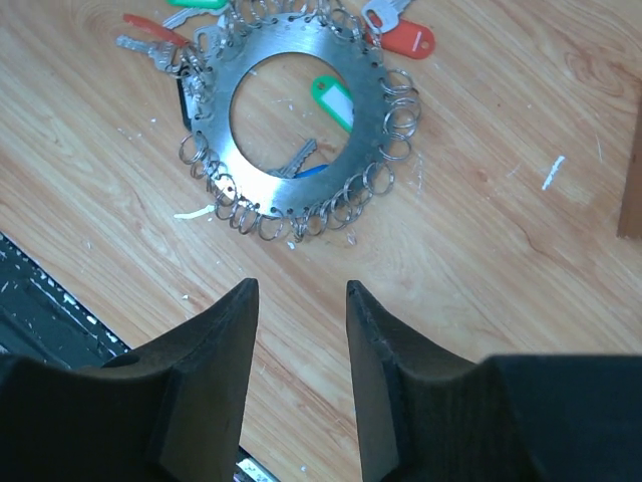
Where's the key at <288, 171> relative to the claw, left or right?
left
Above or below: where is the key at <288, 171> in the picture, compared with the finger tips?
above
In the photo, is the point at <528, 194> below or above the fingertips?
above
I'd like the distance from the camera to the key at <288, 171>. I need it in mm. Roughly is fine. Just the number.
273
